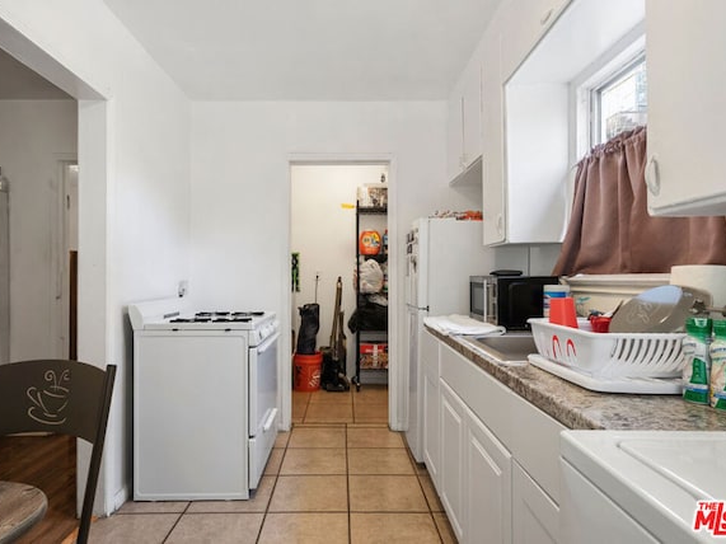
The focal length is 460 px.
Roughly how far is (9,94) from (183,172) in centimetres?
134

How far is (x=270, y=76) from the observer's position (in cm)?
301

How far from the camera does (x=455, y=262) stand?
2.76m

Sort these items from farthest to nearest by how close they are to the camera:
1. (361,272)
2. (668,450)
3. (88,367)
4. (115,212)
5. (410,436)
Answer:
(361,272) > (410,436) > (115,212) > (88,367) > (668,450)

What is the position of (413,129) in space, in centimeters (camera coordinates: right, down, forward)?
(38, -107, 344)

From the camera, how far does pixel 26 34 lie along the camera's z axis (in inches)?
63.3

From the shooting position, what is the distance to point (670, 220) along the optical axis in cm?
161

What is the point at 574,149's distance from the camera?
7.39 feet

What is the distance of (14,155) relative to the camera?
3.23m

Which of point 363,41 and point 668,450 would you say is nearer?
point 668,450

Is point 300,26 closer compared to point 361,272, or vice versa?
point 300,26

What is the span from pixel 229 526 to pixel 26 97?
322 centimetres

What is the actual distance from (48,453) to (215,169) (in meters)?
2.19

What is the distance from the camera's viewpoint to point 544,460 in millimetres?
1064

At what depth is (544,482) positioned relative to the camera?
107 cm

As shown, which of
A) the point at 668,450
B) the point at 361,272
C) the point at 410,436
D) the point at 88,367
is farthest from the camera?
the point at 361,272

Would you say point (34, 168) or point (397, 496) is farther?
point (34, 168)

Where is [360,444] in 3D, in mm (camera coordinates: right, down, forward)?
(-19, 1166, 3091)

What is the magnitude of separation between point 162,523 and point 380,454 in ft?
4.37

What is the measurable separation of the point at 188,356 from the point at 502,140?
1925 millimetres

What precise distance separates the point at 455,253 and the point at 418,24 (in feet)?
4.16

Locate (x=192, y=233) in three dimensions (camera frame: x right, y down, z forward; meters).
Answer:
(-1.28, -0.29, 3.37)

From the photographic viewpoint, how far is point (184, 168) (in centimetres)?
324
